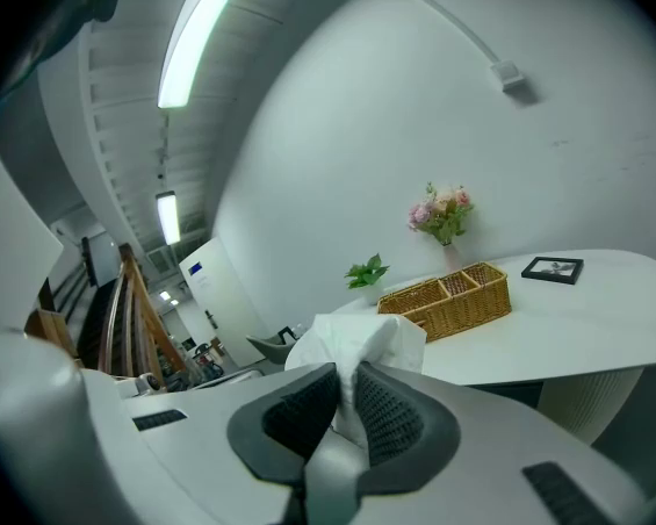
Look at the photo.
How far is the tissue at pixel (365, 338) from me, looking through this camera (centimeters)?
10.1 cm
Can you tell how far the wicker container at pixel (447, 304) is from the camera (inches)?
12.7 in
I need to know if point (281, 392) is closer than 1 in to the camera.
no
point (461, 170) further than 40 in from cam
no
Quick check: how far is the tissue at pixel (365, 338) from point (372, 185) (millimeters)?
796 mm
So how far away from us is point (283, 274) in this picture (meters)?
1.586 m
